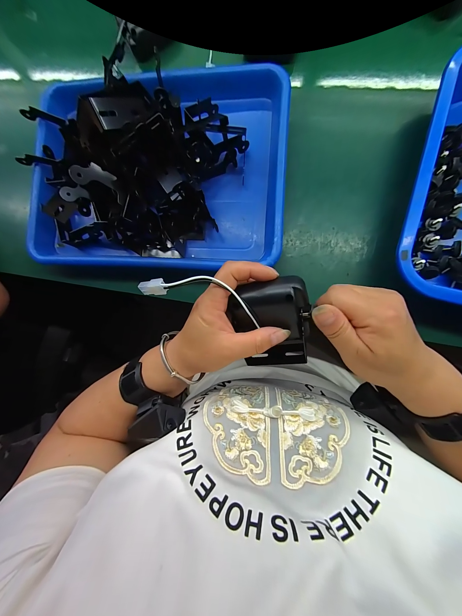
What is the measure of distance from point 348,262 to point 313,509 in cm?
24.2

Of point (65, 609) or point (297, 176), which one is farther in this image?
point (297, 176)

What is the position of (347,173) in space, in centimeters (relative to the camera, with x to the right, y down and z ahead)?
(14.2, -16.4, 27.2)

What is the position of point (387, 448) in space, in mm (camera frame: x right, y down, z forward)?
(130, 117, 186)

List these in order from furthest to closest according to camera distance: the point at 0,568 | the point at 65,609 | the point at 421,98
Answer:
the point at 421,98, the point at 0,568, the point at 65,609

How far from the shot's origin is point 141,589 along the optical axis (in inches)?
4.83

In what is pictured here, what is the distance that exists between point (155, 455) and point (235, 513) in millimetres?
77

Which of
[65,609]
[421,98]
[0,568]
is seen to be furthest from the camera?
[421,98]

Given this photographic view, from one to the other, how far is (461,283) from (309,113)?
0.269 m

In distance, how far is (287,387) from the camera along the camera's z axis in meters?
0.261

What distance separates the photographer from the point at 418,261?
0.809ft

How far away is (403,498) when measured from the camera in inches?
6.35

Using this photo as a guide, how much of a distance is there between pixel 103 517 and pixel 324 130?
1.418 feet

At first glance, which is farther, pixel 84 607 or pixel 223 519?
pixel 223 519

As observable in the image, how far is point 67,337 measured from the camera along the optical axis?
562mm

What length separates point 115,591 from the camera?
121 mm

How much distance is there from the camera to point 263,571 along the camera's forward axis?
13.0 centimetres

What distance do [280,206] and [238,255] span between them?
7.5 centimetres

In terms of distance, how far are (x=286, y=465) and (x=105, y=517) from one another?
0.442ft

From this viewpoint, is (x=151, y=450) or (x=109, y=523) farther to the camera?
(x=151, y=450)

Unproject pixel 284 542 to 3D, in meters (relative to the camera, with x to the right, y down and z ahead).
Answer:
(0.033, 0.146, 0.139)

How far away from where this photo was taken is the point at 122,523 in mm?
147

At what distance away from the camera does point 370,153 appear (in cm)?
27.2
